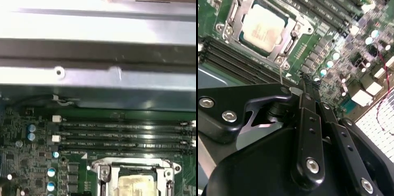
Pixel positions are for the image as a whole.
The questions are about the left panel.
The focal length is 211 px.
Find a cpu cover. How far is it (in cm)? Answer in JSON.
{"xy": [133, 164], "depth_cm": 22.9}
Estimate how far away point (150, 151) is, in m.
0.230
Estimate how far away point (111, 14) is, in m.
0.266
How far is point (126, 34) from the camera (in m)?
0.267
